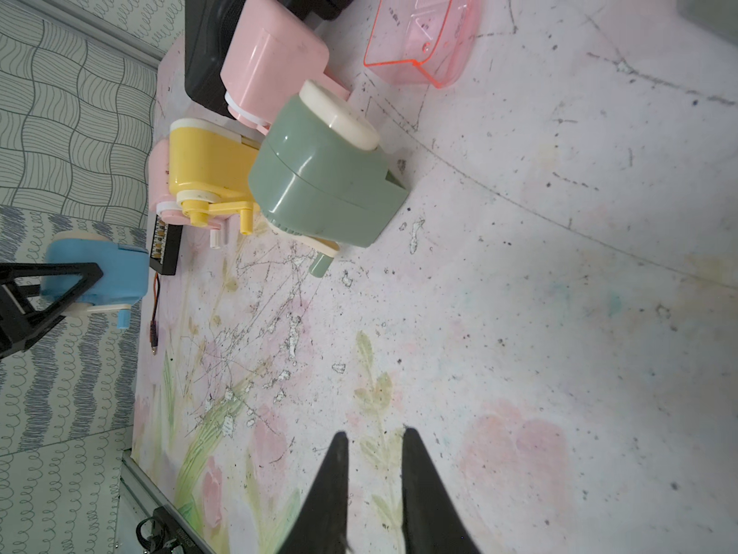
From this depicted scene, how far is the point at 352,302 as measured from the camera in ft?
0.774

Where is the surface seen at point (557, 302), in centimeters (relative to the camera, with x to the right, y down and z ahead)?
(9.1, 1.1, 14.9)

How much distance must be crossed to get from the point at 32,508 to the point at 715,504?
0.791 metres

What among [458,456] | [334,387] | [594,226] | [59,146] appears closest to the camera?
[594,226]

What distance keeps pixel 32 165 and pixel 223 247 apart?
1.379 feet

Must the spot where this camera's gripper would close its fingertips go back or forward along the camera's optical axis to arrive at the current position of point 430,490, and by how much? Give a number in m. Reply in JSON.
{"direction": "back", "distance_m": 0.026}

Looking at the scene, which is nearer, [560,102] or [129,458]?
[560,102]

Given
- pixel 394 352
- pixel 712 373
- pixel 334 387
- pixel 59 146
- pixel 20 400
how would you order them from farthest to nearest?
1. pixel 59 146
2. pixel 20 400
3. pixel 334 387
4. pixel 394 352
5. pixel 712 373

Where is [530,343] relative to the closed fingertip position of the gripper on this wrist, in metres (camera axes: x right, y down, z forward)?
(0.080, -0.018, 0.059)

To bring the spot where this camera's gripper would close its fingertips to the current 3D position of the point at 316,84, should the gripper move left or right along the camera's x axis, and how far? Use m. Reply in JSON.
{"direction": "left", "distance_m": 0.028}

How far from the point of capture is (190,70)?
31.6cm

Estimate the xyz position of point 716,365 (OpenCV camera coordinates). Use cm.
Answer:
(12.9, 3.1, 11.5)

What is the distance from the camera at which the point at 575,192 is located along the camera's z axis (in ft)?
0.482

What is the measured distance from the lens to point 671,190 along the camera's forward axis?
0.125m

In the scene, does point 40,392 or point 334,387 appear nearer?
point 334,387

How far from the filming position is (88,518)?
53.8 centimetres

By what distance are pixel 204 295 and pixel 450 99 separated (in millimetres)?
365

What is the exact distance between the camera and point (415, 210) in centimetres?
20.5

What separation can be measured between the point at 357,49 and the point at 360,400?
0.845 ft

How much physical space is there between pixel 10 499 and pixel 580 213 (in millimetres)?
789

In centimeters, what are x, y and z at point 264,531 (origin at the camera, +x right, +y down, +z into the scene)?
(-9.5, 21.6, 28.7)

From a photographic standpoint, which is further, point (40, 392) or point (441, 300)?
point (40, 392)

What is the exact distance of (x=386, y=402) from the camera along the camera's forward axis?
209mm

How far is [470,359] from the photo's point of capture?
0.175 meters

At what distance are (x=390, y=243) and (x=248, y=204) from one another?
141 mm

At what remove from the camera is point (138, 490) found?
0.512m

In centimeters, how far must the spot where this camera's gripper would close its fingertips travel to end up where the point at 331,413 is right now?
15.7
